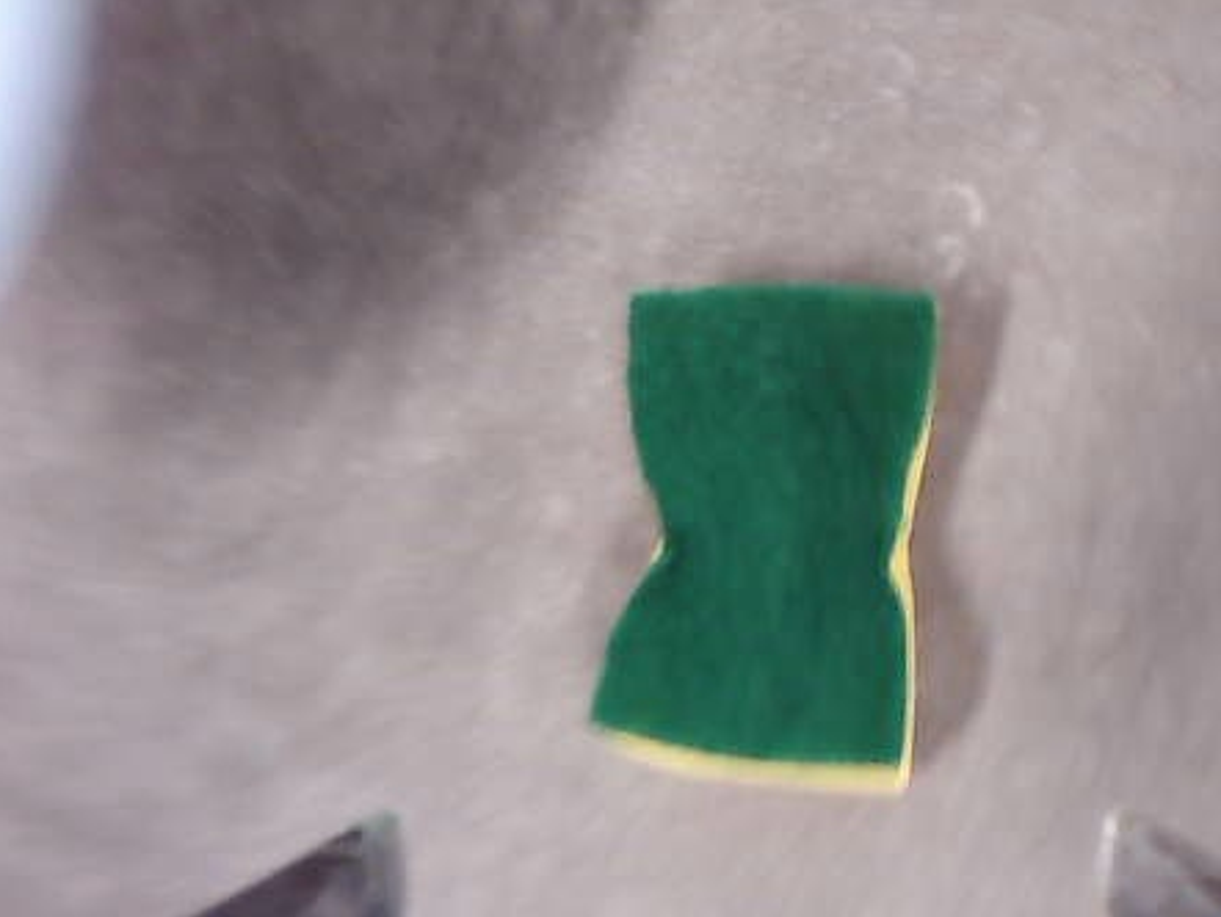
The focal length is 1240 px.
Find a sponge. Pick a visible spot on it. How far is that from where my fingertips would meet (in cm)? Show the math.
Where the fingertips would meet: at (758, 847), depth ≈ 13.4 cm
Sponge: at (774, 528), depth ≈ 25.6 cm
Forward = object depth - fingertip depth = 25.6 - 13.4 = 12.2 cm
Right of the fingertips ≈ 0.3 cm
Down from the fingertips ≈ -4.2 cm
Distance = √(forward² + right² + down²) = √(12.2² + 0.3² + (-4.2)²) = 12.9 cm
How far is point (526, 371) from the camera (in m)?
0.31
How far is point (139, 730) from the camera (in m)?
0.33
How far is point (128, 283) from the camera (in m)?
0.34
